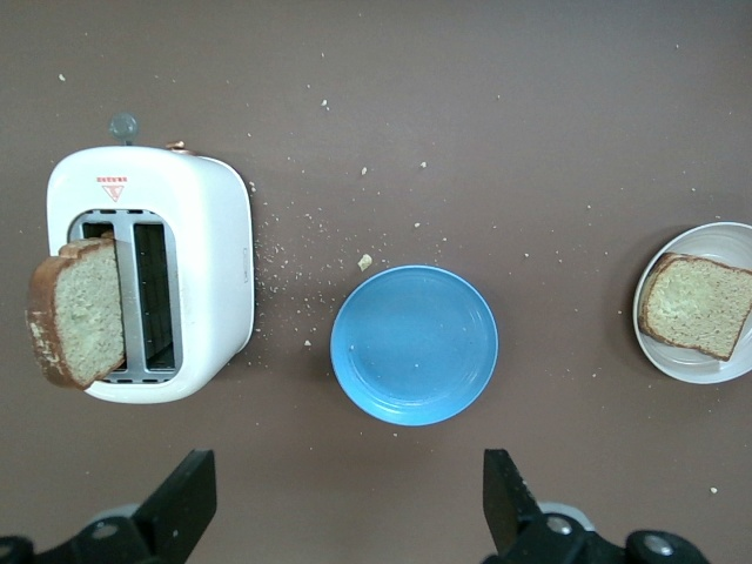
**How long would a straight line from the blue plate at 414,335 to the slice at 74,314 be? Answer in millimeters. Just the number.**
349

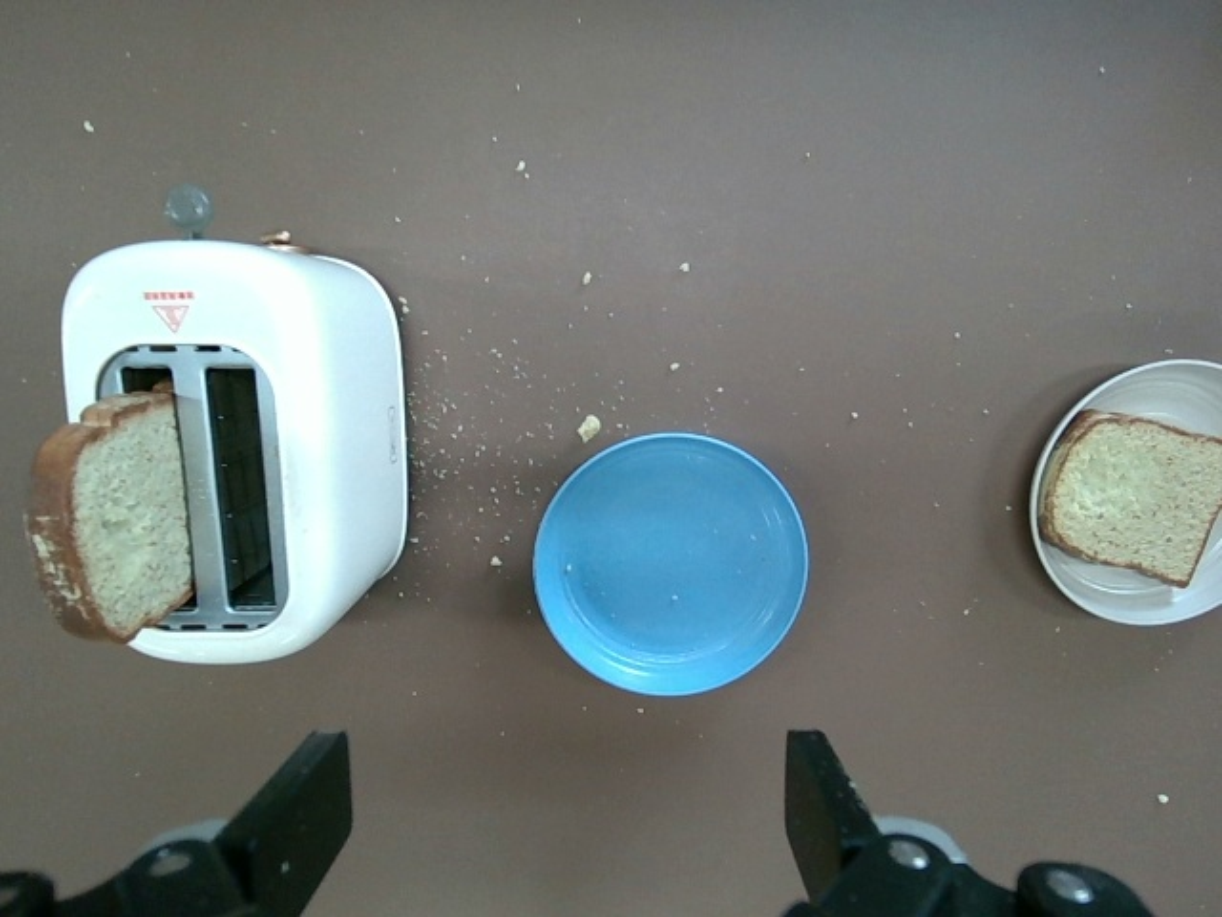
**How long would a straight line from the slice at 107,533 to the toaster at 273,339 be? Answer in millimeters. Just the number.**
114

